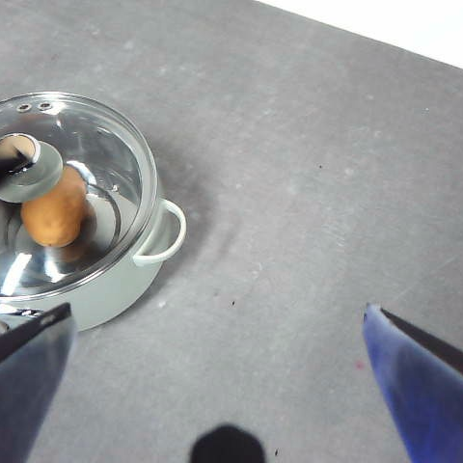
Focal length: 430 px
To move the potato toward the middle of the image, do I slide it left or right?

Right

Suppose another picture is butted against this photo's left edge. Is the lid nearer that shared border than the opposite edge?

Yes

